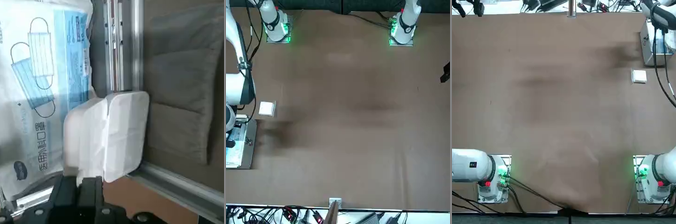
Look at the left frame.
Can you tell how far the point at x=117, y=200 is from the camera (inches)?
~19.6 in

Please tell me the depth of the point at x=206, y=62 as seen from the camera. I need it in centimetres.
~21.4 cm

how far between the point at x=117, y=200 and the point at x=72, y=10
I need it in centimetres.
~41.5 cm

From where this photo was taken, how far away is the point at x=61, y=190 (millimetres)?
~120 mm

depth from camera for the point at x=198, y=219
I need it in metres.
~0.793 m

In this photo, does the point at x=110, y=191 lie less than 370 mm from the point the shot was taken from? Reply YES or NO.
NO

